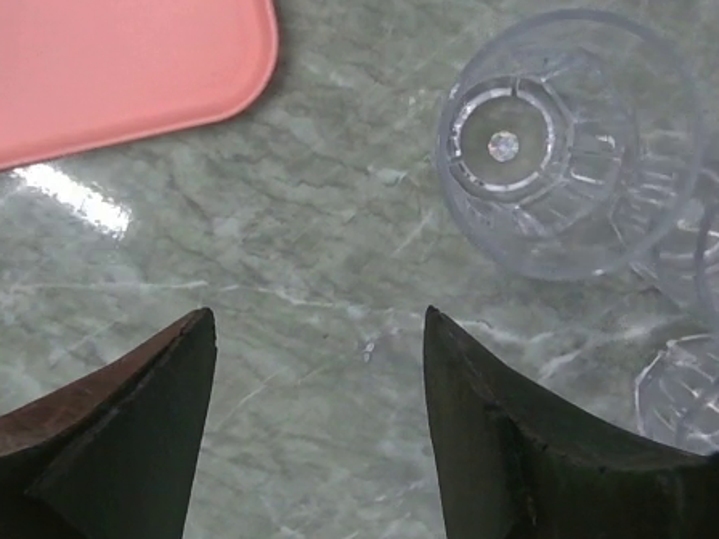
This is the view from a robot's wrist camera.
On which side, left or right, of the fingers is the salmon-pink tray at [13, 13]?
Easy: left.
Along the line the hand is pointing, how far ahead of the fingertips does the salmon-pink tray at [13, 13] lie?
170 mm ahead.
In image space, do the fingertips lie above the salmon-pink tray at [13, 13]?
No.
